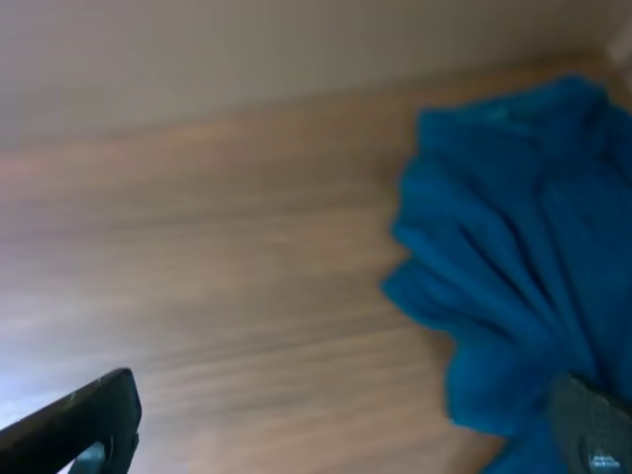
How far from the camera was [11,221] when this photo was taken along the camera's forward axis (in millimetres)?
385

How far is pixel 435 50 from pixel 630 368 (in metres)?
0.33

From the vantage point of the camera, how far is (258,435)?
0.32m

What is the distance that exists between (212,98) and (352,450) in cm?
33.0

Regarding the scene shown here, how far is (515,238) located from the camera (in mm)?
343

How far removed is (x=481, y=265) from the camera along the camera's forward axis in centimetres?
33.8

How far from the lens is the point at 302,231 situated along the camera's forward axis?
0.38m

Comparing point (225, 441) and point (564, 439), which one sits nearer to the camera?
point (564, 439)

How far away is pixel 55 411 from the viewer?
75 mm

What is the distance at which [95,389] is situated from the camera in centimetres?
8.4

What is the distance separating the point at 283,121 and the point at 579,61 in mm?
338

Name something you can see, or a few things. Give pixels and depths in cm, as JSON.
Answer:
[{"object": "crumpled medium-blue shirt", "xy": [568, 250], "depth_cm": 34.1}]

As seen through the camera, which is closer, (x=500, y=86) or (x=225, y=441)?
(x=225, y=441)

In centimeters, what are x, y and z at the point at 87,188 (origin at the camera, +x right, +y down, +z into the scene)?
(-20.1, -4.3, 39.6)

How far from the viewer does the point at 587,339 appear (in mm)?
322

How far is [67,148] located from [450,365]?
390 millimetres

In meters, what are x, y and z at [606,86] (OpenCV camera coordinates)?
(0.315, -0.164, 0.434)

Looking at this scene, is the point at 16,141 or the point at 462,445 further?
the point at 16,141
